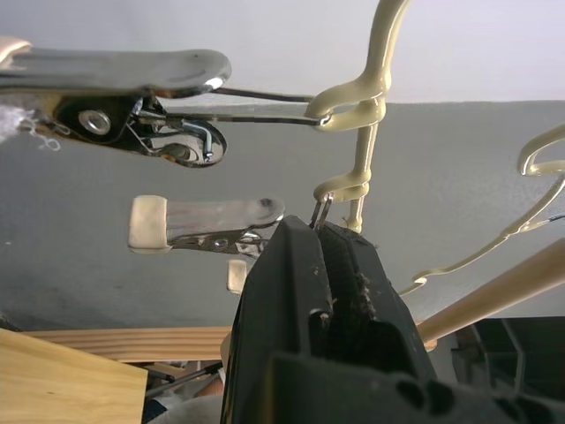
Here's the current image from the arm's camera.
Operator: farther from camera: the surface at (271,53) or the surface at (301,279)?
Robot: The surface at (271,53)
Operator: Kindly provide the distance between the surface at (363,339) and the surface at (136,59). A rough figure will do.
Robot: Approximately 4 inches
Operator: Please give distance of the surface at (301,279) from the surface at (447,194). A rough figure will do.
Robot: Approximately 27 inches
